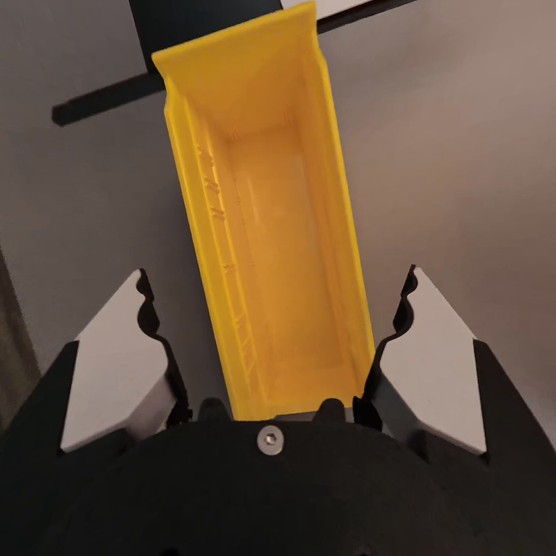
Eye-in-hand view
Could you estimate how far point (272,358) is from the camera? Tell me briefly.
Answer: Around 10.5in.
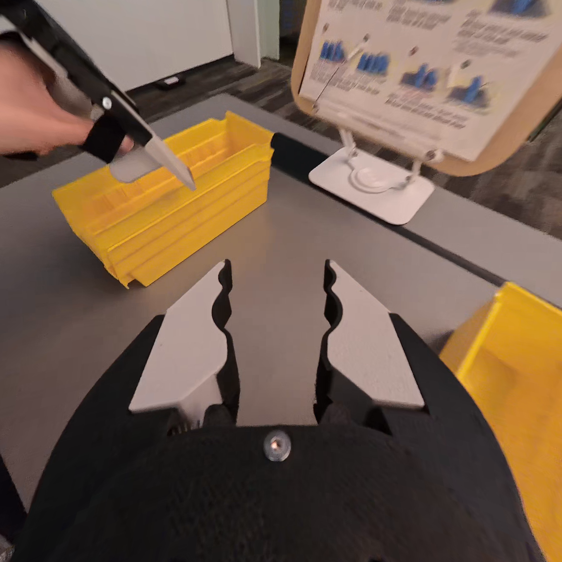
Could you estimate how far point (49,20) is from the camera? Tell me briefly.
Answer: Around 6.6in.
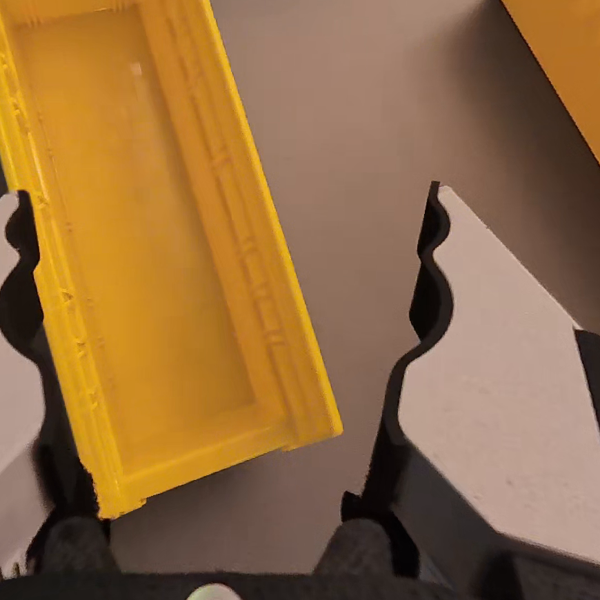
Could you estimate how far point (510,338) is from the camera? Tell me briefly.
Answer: Around 3.6in.
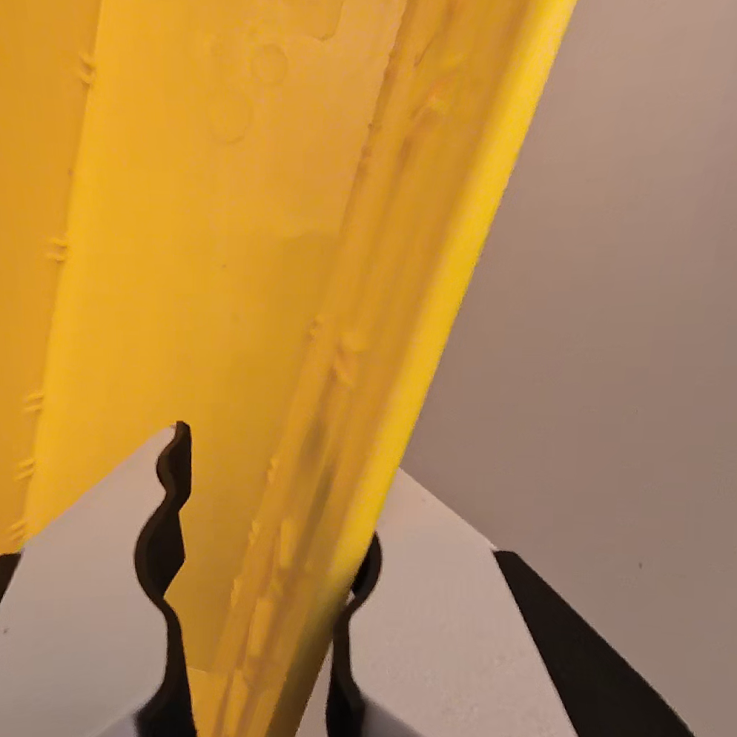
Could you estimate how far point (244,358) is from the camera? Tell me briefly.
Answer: Around 7.2in.
